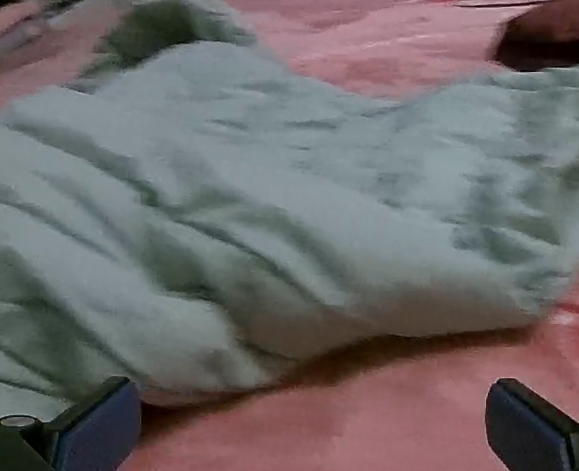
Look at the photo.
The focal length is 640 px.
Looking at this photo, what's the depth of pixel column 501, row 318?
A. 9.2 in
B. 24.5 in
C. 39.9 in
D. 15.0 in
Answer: A.
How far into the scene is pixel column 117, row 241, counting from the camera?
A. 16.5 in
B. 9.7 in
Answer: B.
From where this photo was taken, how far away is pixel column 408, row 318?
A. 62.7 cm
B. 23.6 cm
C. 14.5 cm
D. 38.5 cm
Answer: B.
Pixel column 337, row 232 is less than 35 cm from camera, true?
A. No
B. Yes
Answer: B.
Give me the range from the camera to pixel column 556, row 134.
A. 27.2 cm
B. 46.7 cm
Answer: A.
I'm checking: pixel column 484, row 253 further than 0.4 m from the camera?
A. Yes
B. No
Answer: B.
